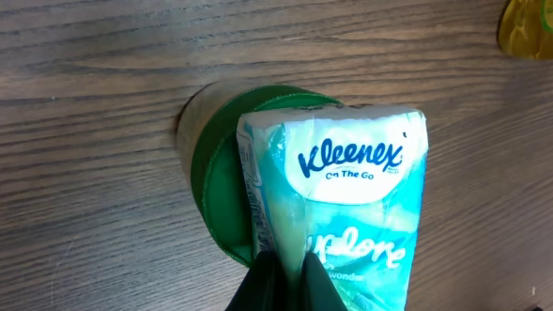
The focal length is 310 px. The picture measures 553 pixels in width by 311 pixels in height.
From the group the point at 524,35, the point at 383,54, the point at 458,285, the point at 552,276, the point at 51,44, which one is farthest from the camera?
the point at 552,276

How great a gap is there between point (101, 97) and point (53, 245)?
0.081m

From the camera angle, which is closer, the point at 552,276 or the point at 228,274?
the point at 228,274

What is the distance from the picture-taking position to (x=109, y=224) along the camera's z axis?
0.165 metres

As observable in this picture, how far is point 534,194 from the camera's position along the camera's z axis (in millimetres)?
318

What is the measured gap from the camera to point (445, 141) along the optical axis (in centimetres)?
24.4

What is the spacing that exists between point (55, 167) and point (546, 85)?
386mm

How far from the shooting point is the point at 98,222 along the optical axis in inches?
6.40

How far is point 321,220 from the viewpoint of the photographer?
0.083 metres

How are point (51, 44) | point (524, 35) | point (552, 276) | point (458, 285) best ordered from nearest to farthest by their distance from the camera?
point (51, 44) < point (524, 35) < point (458, 285) < point (552, 276)

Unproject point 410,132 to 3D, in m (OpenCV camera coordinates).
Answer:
(0.037, -0.007, 0.084)

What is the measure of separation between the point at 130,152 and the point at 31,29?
6.5 centimetres

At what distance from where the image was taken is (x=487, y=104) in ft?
0.826

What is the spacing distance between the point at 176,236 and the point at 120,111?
7.7cm

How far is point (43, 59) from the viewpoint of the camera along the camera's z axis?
13.6 centimetres

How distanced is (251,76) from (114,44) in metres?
0.068

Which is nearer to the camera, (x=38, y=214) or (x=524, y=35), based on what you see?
(x=38, y=214)

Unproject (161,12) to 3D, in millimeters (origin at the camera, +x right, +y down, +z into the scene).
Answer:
(-55, -68, 148)

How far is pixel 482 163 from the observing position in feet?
0.885

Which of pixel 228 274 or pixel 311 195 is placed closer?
pixel 311 195

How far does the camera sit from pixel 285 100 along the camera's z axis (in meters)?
0.097

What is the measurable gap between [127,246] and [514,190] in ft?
1.157

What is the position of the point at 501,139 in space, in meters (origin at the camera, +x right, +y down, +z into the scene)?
(0.207, -0.015, 0.271)
